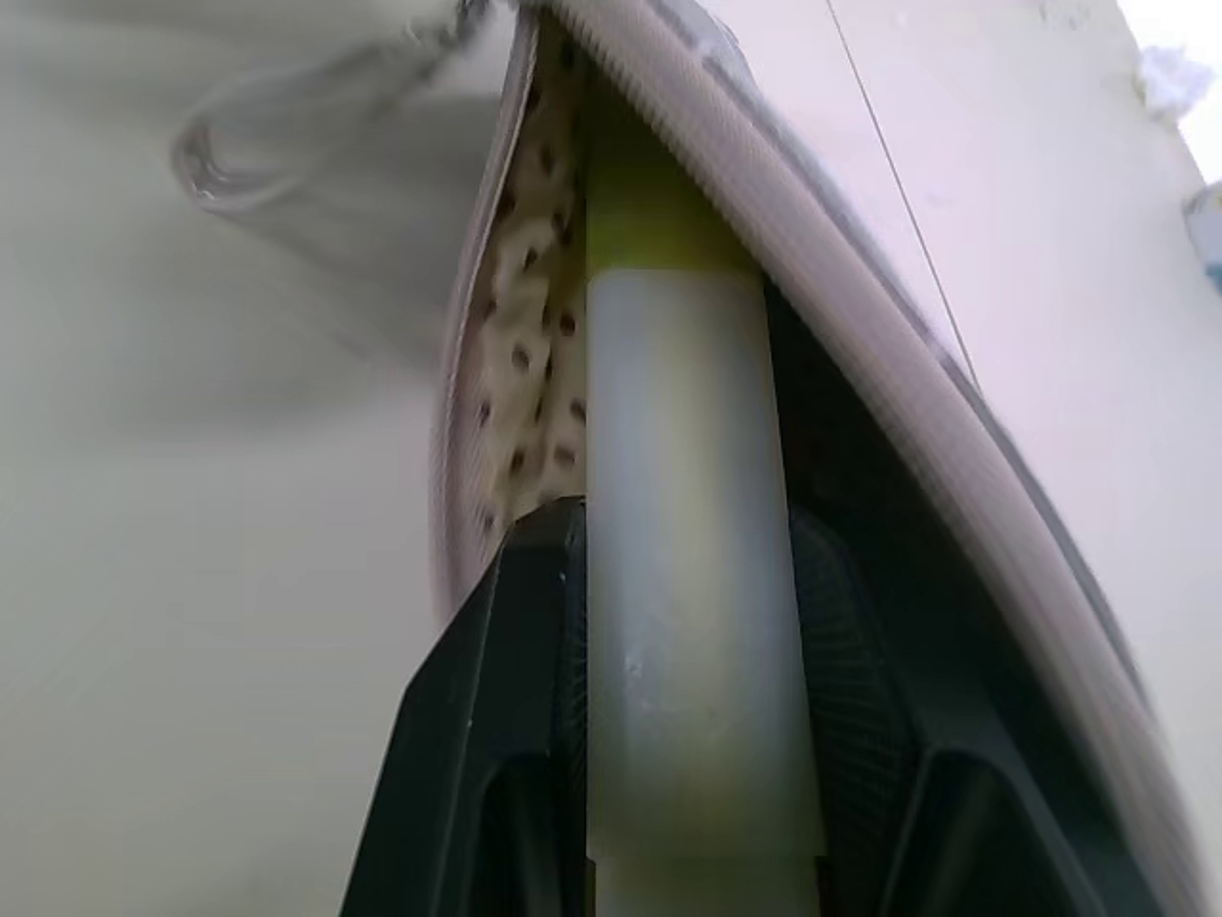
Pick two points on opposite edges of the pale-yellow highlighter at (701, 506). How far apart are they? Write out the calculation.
Real size ≈ 2.1 cm
Edge pixels: (589, 507), (785, 506)
Size in pixels = sqrt((785 - 589)^2 + (507 - 506)^2) = 196 px
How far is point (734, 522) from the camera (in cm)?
7.8
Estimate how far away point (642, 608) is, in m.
0.07
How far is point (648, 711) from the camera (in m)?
0.07
